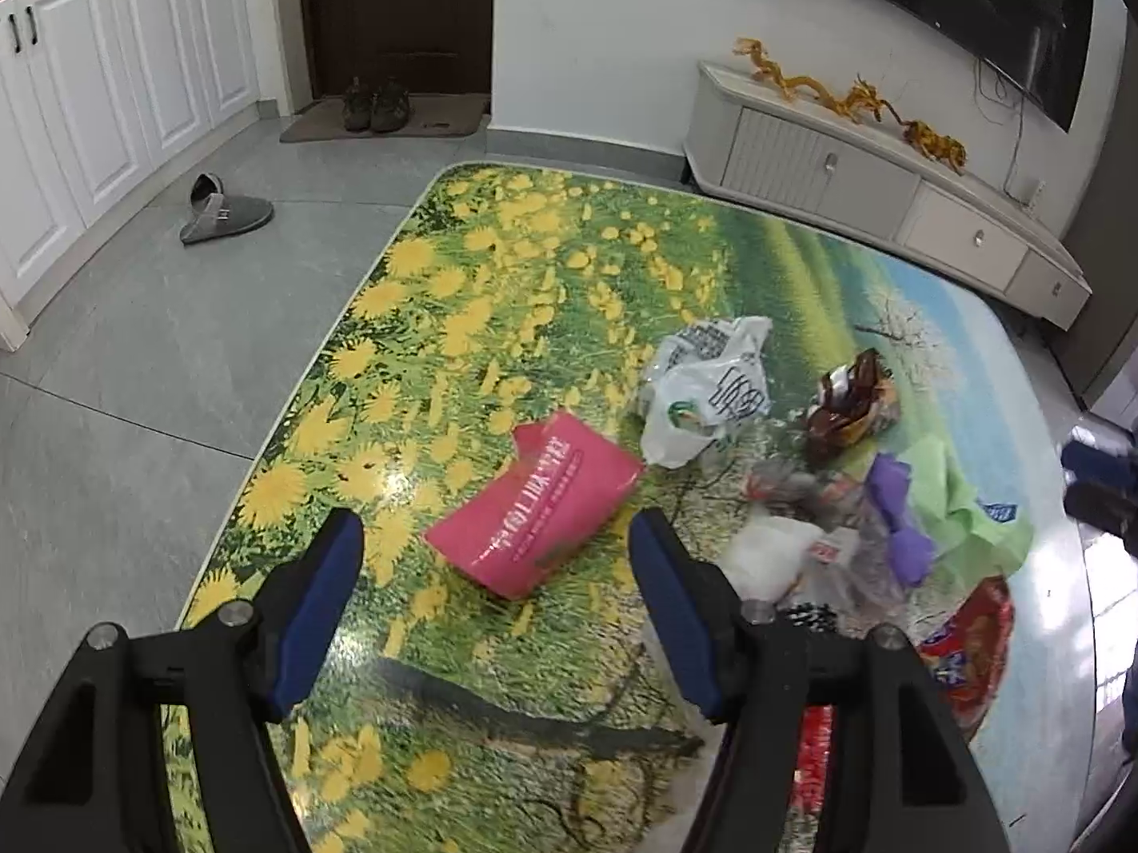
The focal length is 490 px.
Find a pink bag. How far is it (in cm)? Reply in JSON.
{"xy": [537, 507], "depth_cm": 16.2}
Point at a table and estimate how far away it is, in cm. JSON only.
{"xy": [313, 375], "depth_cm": 24.3}
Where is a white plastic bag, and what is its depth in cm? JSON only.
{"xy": [712, 391], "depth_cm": 18.2}
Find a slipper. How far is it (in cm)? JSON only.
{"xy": [225, 215], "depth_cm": 113.2}
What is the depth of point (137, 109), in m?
1.122
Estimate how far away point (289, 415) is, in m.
0.226
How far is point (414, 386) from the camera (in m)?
0.239
